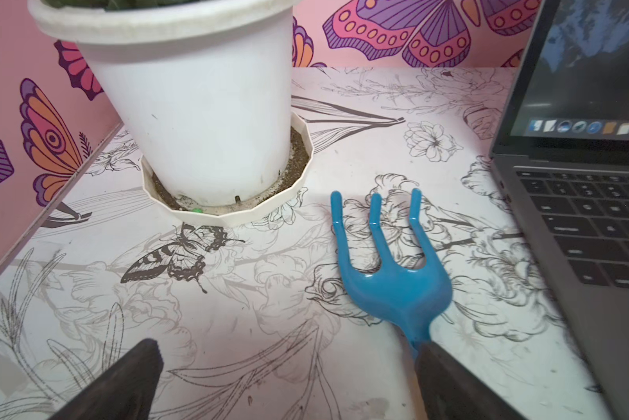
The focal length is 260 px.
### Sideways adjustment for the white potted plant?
2.0 in to the left, roughly.

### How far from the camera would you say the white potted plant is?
It's 5.0 in away.

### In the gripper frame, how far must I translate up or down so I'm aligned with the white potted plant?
Nudge it 3.8 in up.

